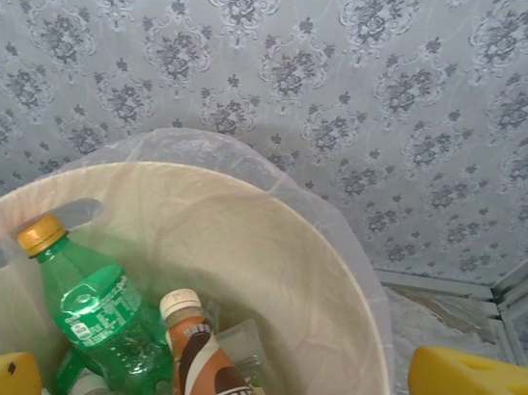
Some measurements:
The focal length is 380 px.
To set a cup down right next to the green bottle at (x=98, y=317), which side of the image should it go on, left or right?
left
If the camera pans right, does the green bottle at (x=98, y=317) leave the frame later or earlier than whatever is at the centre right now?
earlier
